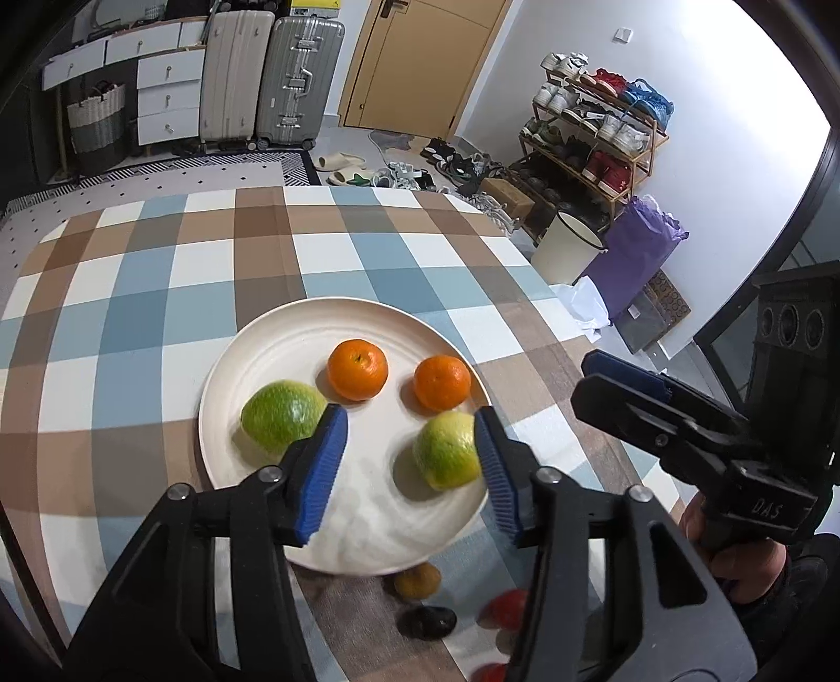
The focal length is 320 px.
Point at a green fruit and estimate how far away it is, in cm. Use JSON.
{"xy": [444, 446], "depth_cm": 20.0}
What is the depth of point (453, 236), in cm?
48.0
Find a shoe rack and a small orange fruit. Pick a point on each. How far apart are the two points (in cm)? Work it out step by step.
Shoe rack: pixel (640, 164), depth ≈ 117.7 cm
Small orange fruit: pixel (357, 365), depth ≈ 23.7 cm
Difference across the image ≈ 148.4 cm
Depth difference = 117.7 - 23.7 = 94.0 cm
Straight-line distance = √(difference across the image² + depth difference²) = √(148.4² + 94.0²) = 175.7 cm
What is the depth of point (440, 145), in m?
2.285
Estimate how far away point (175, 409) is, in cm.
19.7
